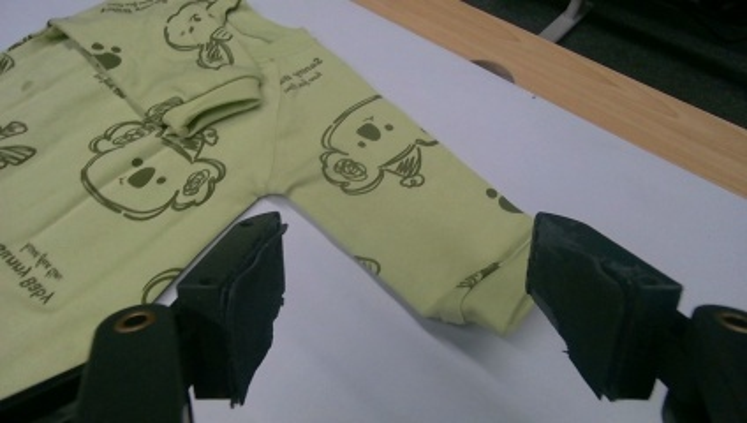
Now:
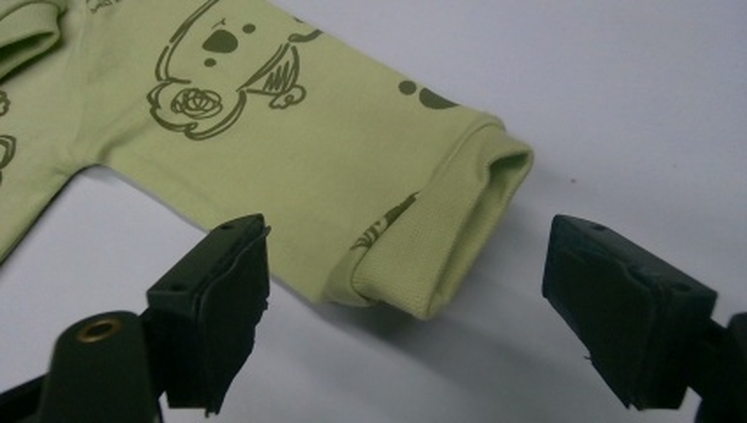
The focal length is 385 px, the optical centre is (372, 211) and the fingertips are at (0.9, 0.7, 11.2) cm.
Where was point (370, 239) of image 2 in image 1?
[471, 283]
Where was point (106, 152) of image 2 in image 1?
[291, 189]
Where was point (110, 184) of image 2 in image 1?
[284, 209]
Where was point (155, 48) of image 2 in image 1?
[323, 125]
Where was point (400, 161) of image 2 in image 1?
[483, 239]
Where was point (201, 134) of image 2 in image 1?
[352, 191]
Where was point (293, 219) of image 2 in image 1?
[412, 261]
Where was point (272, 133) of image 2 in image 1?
[400, 201]
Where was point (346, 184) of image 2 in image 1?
[447, 246]
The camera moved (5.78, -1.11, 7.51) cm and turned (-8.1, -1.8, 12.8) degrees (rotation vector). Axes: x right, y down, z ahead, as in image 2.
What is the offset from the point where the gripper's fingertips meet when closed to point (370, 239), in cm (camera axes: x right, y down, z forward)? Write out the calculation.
Match in image 1: (471, 283)
Lens distortion: small
Corrected for the turn = (471, 283) rotated by (8.1, 1.8, -12.8) degrees = (490, 204)
Parallax in x = 490 - 370 = 120 px
Pixels from centre = 490 - 372 = 118 px
Depth = (focal length × move right - pixels from centre × move ahead) / parallax = (385 × 5.78 - 118 × 7.51) / 120 = (2225.3 - 886.18) / 120 = 1339.12 / 120 = 11.2 cm
Right of the camera = (x - centre x) × depth / focal length = (370 - 372) × 11.2 / 385 = -0.1 cm
Down from the camera = (y - centre y) × depth / focal length = (239 - 211) × 11.2 / 385 = 0.8 cm
From the fingertips = (right, down, depth) - fingertips = (-0.1, 0.8, 11.2) - (0.9, 0.7, 11.2) = (-1.0, 0.1, 0.0) cm
Between the fingers? yes
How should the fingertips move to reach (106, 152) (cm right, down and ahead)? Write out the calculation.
Match in image 1: (291, 189)
Lens distortion: small
Corrected for the turn = (291, 189) rotated by (8.1, 1.8, -12.8) degrees = (293, 152)
Parallax in x = 293 - 106 = 187 px
Pixels from centre = 293 - 372 = -79 px
Depth = (focal length × move right - pixels from centre × move ahead) / parallax = (385 × 5.78 - (-79) × 7.51) / 187 = (2225.3 - (-593.29)) / 187 = 2818.59 / 187 = 15.1 cm
Right of the camera ≈ -10.6 cm
Down from the camera ≈ -2.3 cm
From the fingertips = (right, down, depth) - fingertips = (-10.6, -2.3, 15.1) - (0.9, 0.7, 11.2) = (-11.5, -3.0, 3.9) cm
Between the fingers? no
